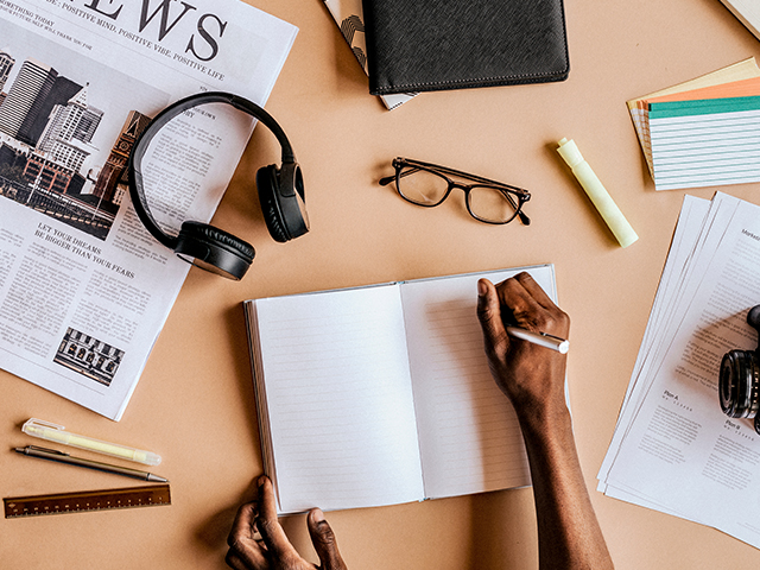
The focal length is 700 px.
will need to grip the open notebook near [381, 393], how wide is it
Measure in millimetres.
230 mm.
I'm wondering whether the black headphones near [267, 184] is less wide than 100 mm. (Y/N)
N.
If you measured straight from the silver pen near [87, 463] to the black headphones near [267, 184] with a ruler, what would you get? Measure in millimetres.
309 mm.
How long would the silver pen near [87, 463] be if I held it up to a ruler? Measure in millimetres.
143 mm.
Estimate the physical length of the eyeglasses from the picture. Measure in millimetres.
143 mm.
